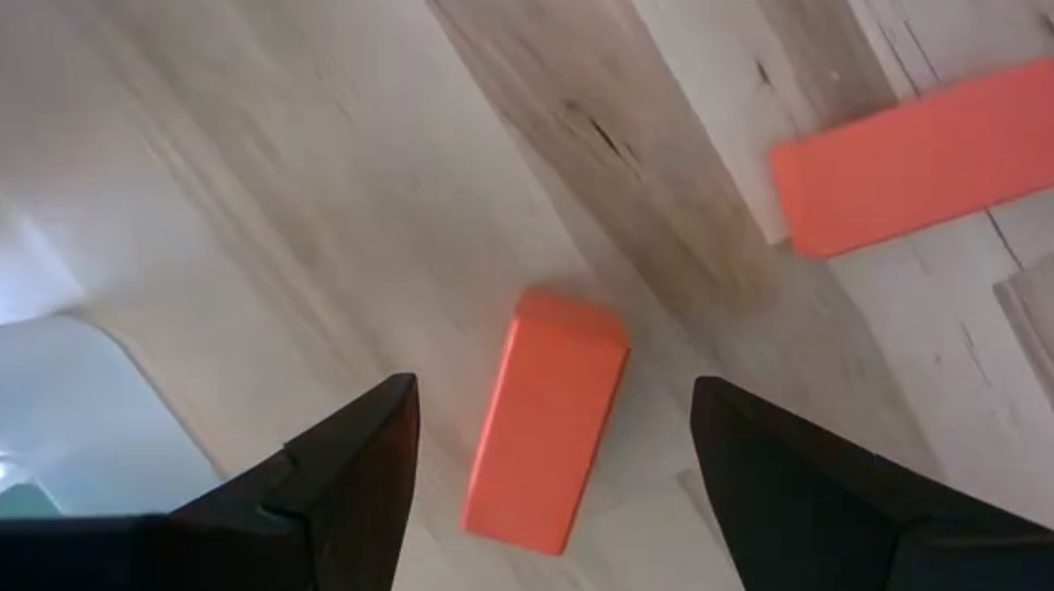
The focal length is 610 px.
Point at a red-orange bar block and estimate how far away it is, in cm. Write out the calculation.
Position in the image: (547, 448)
Edges: (509, 544), (581, 299)
Size in the image = √((581 - 509)² + (544 - 299)²) = 255 px
Physical size ≈ 6.5 cm
Depth = focal length · physical size / size in the image = 610 · 6.5 / 255 = 15.5 cm
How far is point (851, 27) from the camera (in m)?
0.141
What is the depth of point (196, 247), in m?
0.166
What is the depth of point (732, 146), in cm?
14.9
